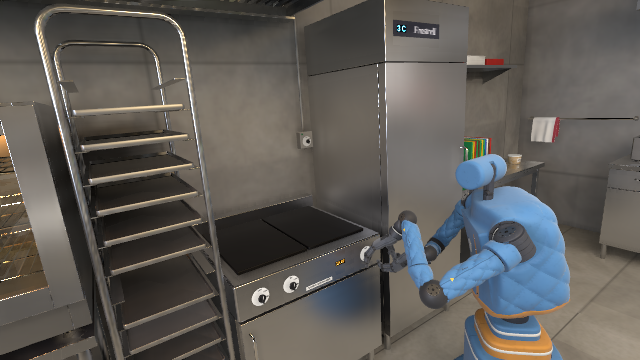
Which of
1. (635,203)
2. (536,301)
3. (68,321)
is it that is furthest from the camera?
(635,203)

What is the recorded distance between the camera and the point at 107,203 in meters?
1.192

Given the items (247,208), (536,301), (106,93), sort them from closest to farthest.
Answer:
(536,301), (106,93), (247,208)

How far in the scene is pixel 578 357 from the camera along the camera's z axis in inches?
75.74

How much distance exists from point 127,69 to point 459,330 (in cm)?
251.8

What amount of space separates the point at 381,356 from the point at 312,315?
2.463ft

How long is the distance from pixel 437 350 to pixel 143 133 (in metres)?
2.075

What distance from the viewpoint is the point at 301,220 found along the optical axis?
1.974 metres

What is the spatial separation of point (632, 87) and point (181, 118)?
12.866 ft

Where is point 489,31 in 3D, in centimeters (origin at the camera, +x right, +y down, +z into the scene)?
(170.1, -149.0, 329.9)

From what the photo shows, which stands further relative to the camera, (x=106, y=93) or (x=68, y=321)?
(x=106, y=93)

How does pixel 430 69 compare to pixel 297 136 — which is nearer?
pixel 430 69

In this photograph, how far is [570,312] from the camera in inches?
90.80

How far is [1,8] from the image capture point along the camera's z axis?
1356 millimetres

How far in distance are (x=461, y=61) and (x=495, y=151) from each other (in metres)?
2.145

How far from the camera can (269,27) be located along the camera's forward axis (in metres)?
2.010

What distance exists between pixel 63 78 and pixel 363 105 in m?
1.375

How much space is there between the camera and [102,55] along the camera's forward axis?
156.9cm

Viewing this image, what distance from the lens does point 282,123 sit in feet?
7.093

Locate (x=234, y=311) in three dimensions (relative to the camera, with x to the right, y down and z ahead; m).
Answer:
(-0.357, 0.549, 1.373)

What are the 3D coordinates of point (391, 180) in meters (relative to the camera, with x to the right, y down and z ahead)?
(0.386, 0.003, 1.775)

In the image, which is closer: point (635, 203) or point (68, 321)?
point (68, 321)

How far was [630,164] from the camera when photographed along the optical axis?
2699mm
